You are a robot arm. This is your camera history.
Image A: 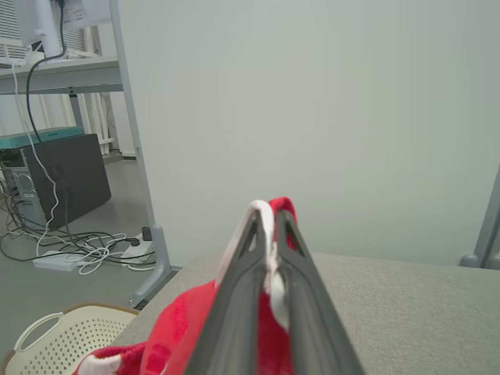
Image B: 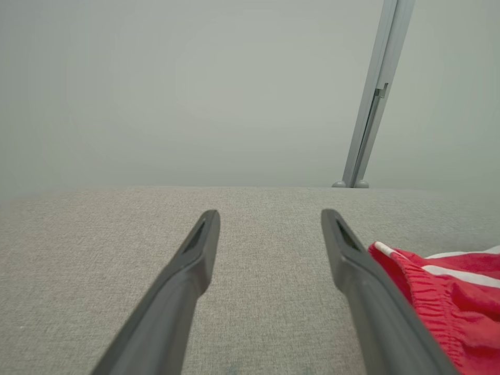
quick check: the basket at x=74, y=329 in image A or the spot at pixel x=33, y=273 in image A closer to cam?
the basket at x=74, y=329 in image A
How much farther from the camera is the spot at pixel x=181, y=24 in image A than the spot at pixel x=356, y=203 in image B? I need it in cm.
32.6 cm
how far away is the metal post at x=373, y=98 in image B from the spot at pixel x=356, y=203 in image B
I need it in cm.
39.4 cm
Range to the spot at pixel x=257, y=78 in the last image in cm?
58.6 cm
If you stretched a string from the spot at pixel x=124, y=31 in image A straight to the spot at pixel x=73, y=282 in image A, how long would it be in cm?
95.9 cm
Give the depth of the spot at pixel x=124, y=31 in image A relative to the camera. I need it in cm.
72.7 cm
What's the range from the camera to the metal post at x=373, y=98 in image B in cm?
61.6 cm
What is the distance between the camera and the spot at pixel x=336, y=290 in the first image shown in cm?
35.3 cm
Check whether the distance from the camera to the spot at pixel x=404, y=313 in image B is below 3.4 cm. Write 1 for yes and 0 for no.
0
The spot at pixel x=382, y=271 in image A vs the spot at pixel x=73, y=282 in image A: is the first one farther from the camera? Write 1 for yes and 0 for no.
0
